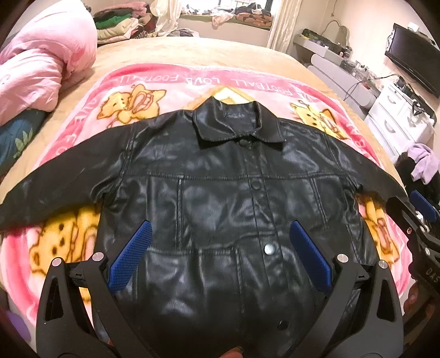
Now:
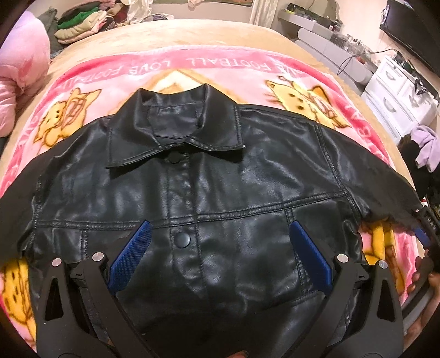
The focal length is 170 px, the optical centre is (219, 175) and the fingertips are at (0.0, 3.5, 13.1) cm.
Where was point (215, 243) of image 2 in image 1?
[273, 190]
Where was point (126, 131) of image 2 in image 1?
[211, 122]
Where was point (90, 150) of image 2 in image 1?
[177, 129]
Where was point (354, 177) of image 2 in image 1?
[350, 166]
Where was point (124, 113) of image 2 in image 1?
[205, 110]
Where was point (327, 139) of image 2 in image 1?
[332, 143]
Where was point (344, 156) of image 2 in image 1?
[343, 154]
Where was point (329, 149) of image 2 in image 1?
[333, 149]
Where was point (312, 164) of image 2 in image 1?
[322, 156]
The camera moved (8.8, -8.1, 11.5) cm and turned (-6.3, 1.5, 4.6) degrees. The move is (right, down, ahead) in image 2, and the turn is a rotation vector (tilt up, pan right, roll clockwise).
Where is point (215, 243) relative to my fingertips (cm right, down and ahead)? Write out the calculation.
Same point in image 1: (273, 190)
Lens distortion: small
With the camera's turn undone = (273, 190) rotated by (6.3, -1.5, -4.6) degrees = (268, 167)
Parallax in y = 167 − 243 = -76 px
Pixels from centre = 167 − 175 = -8 px
Depth = (focal length × move down − pixels from centre × move ahead) / parallax = (170 × (-8.1) − (-8) × 11.5) / (-76) = (-1377 − (-92)) / (-76) = -1285 / (-76) = 16.9 cm
Right of the camera ≈ -0.5 cm
Down from the camera ≈ 7.2 cm
Offset = (right, down, depth) − fingertips = (-0.5, 7.2, 16.9) − (0.0, 3.5, 13.1) = (-0.5, 3.7, 3.8) cm
Between the fingers? no
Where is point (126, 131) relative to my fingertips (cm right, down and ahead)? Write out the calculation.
Same point in image 1: (211, 122)
Lens distortion: too large to triangulate
Depth by eye ≈ 19.8 cm
Right of the camera ≈ -12.5 cm
Down from the camera ≈ -5.8 cm
Offset = (right, down, depth) − fingertips = (-12.5, -5.8, 19.8) − (0.0, 3.5, 13.1) = (-12.5, -9.3, 6.7) cm
Between the fingers? no
